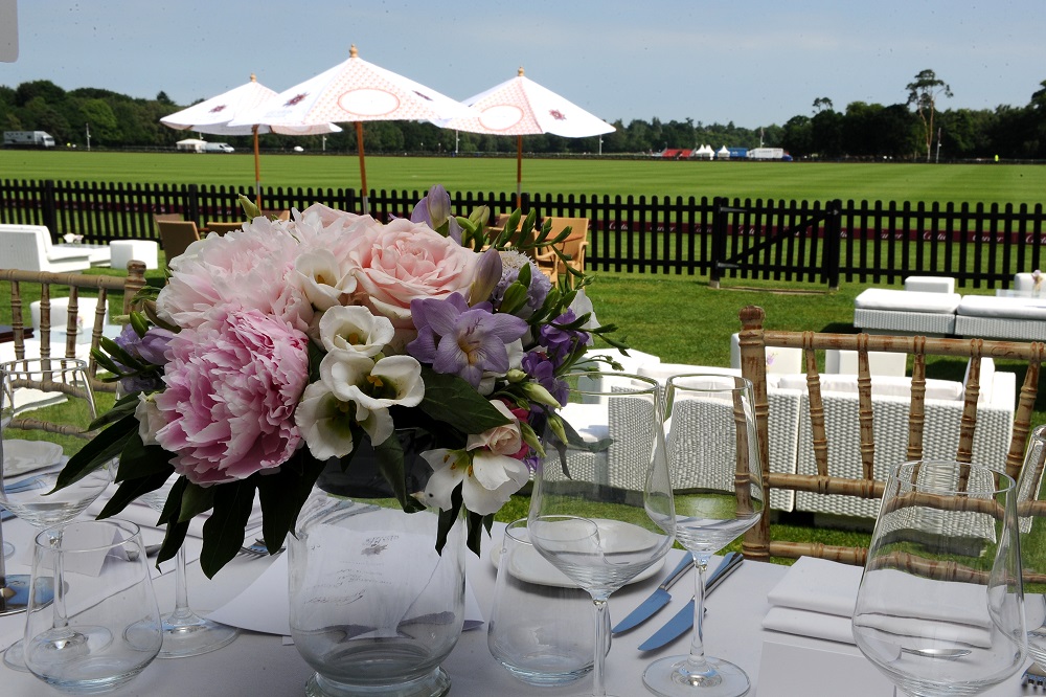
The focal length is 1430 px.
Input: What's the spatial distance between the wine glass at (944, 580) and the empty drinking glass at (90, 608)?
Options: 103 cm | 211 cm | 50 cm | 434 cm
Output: 50 cm
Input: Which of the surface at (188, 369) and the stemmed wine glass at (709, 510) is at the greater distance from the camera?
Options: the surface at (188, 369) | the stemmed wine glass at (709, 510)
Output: the stemmed wine glass at (709, 510)
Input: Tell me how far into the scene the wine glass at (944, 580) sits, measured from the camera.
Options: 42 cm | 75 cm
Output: 75 cm
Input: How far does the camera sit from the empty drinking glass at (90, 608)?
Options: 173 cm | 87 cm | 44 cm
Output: 87 cm
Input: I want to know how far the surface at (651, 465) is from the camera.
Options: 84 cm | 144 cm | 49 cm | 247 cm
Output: 84 cm
